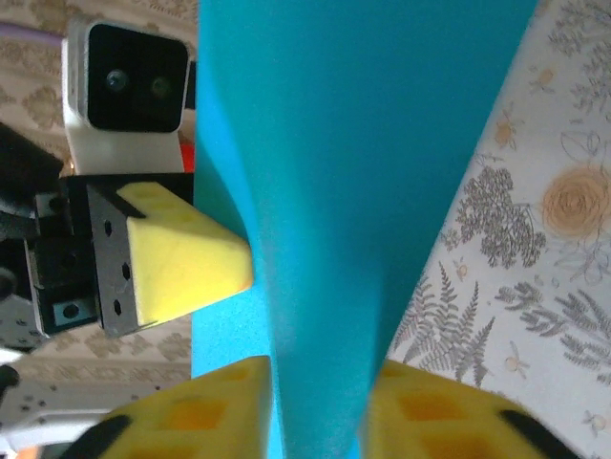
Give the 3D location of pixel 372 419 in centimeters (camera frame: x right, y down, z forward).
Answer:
(1.2, 3.5, 6.9)

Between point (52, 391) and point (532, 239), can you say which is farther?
point (52, 391)

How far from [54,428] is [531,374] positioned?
45.7 centimetres

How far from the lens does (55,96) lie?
0.596m

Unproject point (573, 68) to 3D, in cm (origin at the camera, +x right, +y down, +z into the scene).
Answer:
(16.1, -9.8, 22.4)

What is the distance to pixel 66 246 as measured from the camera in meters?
0.147

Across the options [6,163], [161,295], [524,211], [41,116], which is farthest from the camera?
[41,116]

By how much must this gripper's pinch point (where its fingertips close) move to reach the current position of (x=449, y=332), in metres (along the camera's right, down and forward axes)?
(0.106, 0.043, 0.190)

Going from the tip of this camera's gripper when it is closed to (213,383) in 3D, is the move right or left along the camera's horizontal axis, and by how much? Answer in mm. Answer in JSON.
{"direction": "left", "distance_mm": 20}

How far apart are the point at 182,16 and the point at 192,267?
2.137 feet

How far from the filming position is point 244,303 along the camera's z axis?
0.412 ft

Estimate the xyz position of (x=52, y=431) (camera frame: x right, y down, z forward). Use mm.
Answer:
(-273, 215, 393)

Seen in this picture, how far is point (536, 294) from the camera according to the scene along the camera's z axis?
0.223 m

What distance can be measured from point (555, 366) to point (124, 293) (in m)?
0.222

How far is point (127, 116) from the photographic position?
16.1cm

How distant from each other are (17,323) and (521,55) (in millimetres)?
382

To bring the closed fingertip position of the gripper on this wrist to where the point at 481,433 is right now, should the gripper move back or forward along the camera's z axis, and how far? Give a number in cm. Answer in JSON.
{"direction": "back", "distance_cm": 3.6}

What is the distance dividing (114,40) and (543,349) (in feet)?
0.870

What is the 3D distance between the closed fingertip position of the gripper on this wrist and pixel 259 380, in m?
0.021

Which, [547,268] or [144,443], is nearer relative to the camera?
[144,443]

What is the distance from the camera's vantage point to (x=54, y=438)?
396 mm

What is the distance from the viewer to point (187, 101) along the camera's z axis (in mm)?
179

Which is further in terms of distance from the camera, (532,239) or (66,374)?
(66,374)

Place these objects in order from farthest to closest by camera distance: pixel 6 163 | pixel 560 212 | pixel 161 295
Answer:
pixel 560 212 → pixel 6 163 → pixel 161 295

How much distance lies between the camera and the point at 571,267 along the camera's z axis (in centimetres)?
20.6

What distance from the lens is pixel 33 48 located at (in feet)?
1.876
